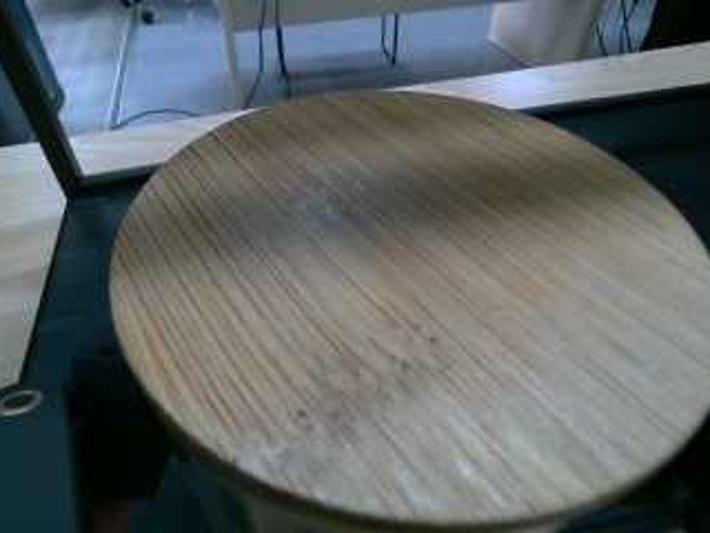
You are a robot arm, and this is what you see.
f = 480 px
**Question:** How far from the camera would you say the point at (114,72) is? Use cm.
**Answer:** 188.3 cm

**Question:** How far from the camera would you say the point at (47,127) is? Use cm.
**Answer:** 20.2 cm

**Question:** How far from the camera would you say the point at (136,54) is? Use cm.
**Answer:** 201.1 cm

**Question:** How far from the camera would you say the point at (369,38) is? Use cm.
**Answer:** 199.7 cm

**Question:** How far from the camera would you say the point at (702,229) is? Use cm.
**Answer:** 21.6 cm

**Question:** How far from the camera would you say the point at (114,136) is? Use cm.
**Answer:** 28.1 cm

